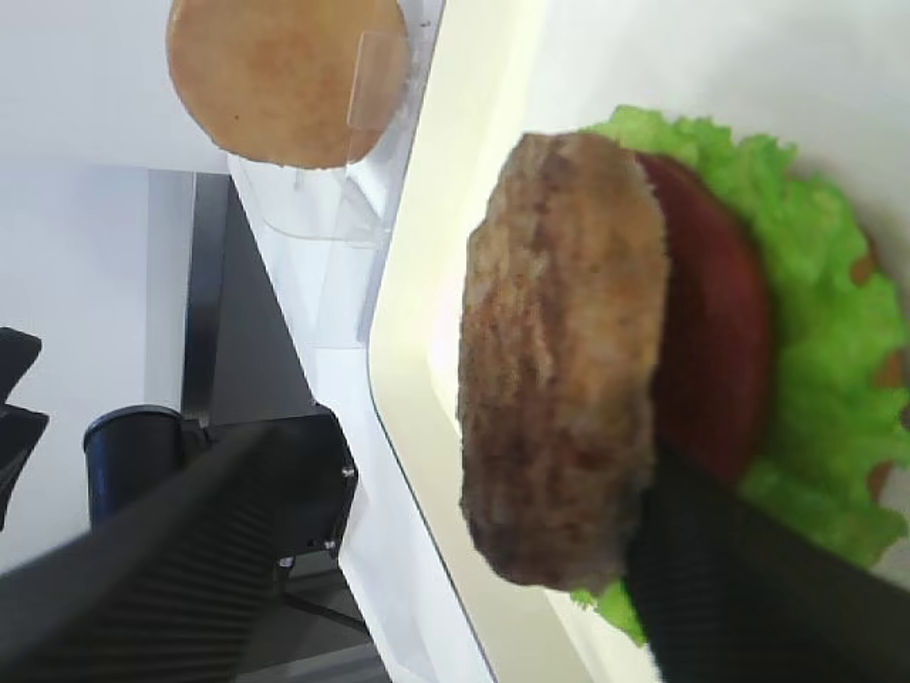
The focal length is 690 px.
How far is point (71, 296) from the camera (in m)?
1.243
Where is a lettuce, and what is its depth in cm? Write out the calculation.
Position in the image: (835, 426)
Opposite edges: (705, 118), (883, 550)
Apparent span = √((883 − 705)² + (550 − 118)²) = 467 px
Actual span ≈ 7.9 cm
Distance = focal length × actual span ÷ apparent span = 690 × 7.9 ÷ 467 = 11.7 cm
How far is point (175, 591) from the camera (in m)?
0.080
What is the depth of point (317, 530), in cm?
43.6
